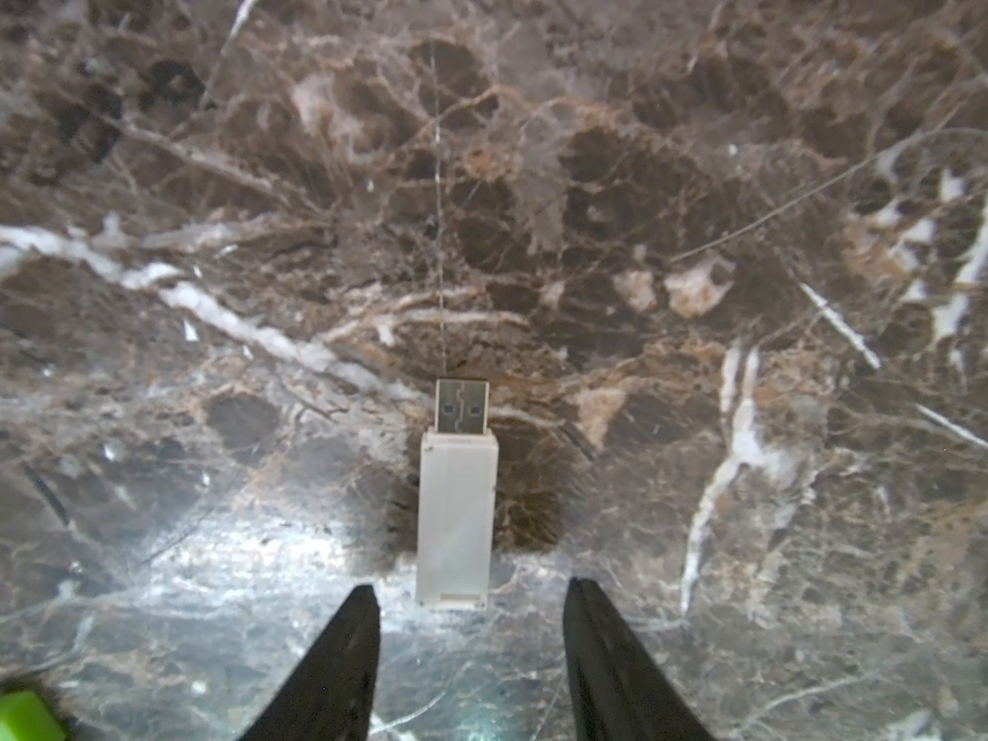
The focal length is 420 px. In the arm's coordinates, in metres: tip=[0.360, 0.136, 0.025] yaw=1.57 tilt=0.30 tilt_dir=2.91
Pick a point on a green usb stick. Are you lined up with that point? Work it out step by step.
Green usb stick: at (5, 717)
Going straight down, the gripper lands at: (475, 587)
Gap right in the image ≈ -0.114 m
Gap up in the image ≈ -0.029 m
Image right, in the arm's axes = (cos(yaw), sin(yaw)) = (cos(1.57), sin(1.57)) = (0.001, 1.000)
Image up, in the arm's axes = (-sin(yaw), cos(yaw)) = (-1.000, 0.001)
Move = gap right × image right + gap up × image up = -0.114 × (0.001, 1.000) + (-0.029) × (-1.000, 0.001) = (0.029, -0.114) m
New position = tip + move = (0.360, 0.136) + (0.029, -0.114) = (0.389, 0.022) m
Length of the move = √(0.029² + (-0.114)²) = 0.118 m
Lined up (within 0.02 m)? 0.118 ≥ 0.02, so no
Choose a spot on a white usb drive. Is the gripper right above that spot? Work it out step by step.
White usb drive: at (456, 513)
Going straight down, the gripper lands at: (475, 587)
Gap right in the image ≈ -0.004 m
Gap up in the image ≈ 0.018 m
Image right, in the arm's axes = (cos(yaw), sin(yaw)) = (cos(1.57), sin(1.57)) = (0.001, 1.000)
Image up, in the arm's axes = (-sin(yaw), cos(yaw)) = (-1.000, 0.001)
Move = gap right × image right + gap up × image up = -0.004 × (0.001, 1.000) + 0.018 × (-1.000, 0.001) = (-0.018, -0.004) m
New position = tip + move = (0.360, 0.136) + (-0.018, -0.004) = (0.342, 0.132) m
Length of the move = √((-0.018)² + (-0.004)²) = 0.018 m
Lined up (within 0.02 m)? 0.018 < 0.02, so yes
